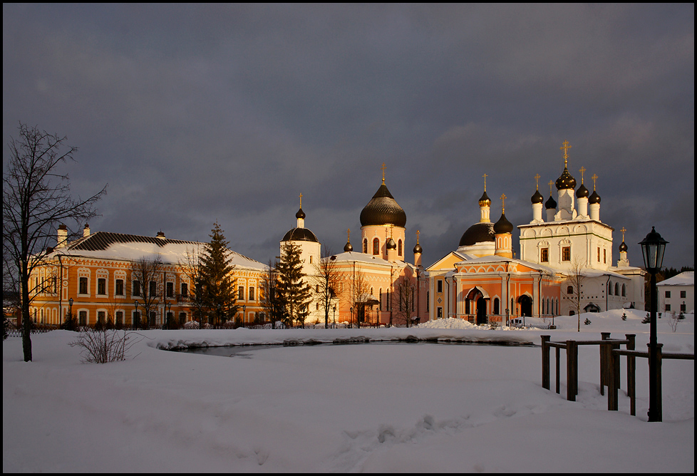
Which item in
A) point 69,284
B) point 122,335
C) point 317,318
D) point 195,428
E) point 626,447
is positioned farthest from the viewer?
point 317,318

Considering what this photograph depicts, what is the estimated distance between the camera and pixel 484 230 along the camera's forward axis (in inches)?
2153

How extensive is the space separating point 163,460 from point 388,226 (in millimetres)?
50451

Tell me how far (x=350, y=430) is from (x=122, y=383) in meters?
4.67

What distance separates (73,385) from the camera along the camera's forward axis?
9.91 meters

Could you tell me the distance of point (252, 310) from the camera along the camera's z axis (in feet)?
153

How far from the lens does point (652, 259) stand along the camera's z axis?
8.16 m

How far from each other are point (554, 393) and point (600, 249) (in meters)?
46.3

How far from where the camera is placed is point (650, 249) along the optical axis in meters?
8.18

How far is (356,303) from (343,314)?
3.75 metres

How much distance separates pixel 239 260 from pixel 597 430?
140 ft

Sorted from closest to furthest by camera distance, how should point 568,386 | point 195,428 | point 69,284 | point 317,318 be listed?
point 195,428, point 568,386, point 69,284, point 317,318

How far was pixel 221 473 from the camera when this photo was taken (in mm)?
6281

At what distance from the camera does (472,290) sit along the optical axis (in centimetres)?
4531

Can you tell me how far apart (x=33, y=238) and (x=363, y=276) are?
37.3m

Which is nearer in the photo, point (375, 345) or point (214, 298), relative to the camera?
point (375, 345)

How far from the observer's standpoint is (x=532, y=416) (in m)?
7.93

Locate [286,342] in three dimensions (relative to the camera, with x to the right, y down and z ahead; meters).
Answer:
(-2.74, 4.59, 24.73)

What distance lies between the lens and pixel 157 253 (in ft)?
141

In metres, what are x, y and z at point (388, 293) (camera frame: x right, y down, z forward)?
(3.69, 5.15, 52.47)

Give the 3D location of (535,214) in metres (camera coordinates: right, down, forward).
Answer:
(17.96, -2.22, 54.03)

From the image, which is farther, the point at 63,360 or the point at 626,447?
the point at 63,360
